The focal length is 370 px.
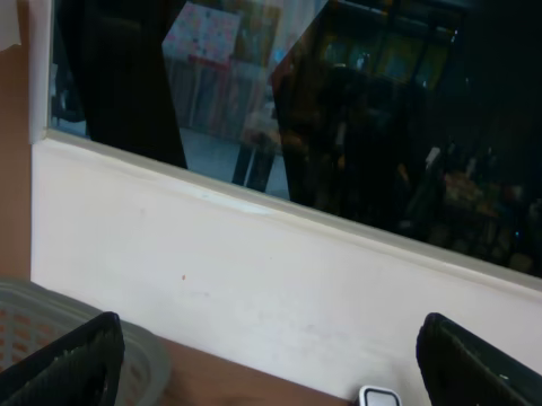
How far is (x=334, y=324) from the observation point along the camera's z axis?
726 millimetres

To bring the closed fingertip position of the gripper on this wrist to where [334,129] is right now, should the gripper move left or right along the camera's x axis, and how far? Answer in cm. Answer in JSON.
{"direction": "right", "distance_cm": 11.3}

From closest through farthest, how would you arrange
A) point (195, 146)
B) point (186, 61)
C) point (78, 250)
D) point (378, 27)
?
point (378, 27) < point (186, 61) < point (195, 146) < point (78, 250)

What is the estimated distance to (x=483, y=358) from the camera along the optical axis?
6.9cm

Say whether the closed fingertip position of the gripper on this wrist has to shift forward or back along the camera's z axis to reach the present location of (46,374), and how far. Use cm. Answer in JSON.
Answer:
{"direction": "back", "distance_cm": 3.1}

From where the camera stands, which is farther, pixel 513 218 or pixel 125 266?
pixel 125 266

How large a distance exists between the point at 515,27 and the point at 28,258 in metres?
0.99

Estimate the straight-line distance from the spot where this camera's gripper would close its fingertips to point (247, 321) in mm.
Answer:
701

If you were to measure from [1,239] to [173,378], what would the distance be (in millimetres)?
423

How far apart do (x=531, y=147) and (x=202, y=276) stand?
0.64 meters

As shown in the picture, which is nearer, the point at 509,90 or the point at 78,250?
the point at 509,90

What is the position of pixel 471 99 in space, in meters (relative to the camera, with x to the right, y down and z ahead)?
(0.329, -0.170, 0.601)

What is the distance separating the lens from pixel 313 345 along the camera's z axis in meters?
0.75

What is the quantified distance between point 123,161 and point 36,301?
307 millimetres

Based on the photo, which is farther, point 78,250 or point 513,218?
point 78,250

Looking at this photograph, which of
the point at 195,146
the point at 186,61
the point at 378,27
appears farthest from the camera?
the point at 195,146

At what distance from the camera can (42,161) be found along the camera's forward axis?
2.281 ft

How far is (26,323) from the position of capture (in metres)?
0.47

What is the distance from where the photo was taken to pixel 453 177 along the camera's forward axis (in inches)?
25.38

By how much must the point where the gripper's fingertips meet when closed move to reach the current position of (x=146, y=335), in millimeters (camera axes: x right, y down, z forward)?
(-150, 127, 346)

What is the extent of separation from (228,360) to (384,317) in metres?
0.35

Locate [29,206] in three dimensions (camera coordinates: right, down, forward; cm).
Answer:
(-48.8, 0.8, 73.2)

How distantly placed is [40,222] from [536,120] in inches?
36.82

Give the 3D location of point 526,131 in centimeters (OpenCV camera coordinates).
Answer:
(42.4, -11.9, 60.6)

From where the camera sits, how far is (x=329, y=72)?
616mm

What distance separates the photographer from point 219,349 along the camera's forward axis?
31.50 inches

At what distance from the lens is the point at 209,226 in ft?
2.29
